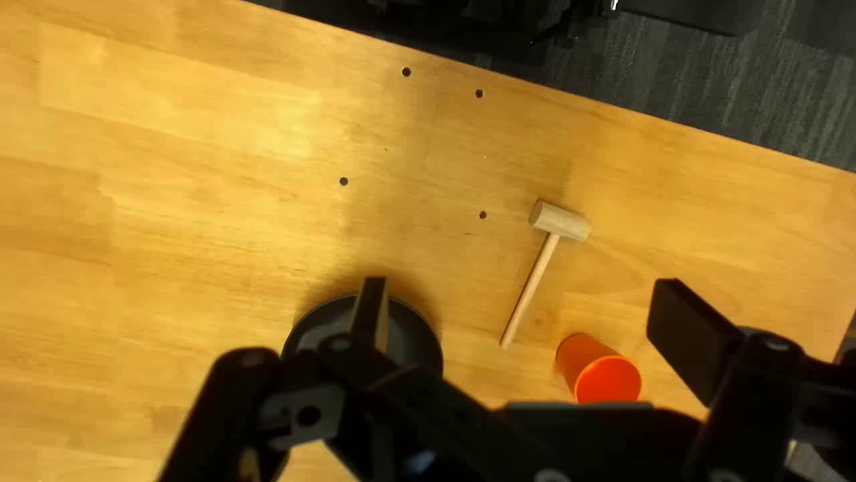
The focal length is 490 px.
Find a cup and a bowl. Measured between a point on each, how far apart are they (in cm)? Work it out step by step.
Cup: pixel (582, 362), depth ≈ 55.1 cm
Bowl: pixel (416, 335), depth ≈ 56.8 cm
Difference in the image plane ≈ 18.9 cm
Depth difference = 56.8 − 55.1 = 1.7 cm
Total distance = √(difference in the image plane² + depth difference²) = √(18.9² + 1.7²) = 19.0 cm
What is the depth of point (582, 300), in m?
0.59
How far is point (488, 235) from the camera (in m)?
0.56
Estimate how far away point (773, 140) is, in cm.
155.4
